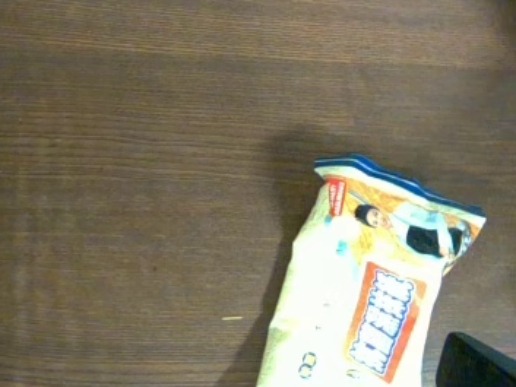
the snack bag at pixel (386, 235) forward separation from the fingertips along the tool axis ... 220 mm
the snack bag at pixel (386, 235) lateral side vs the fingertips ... right
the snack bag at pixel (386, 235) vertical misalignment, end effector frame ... 102 mm down
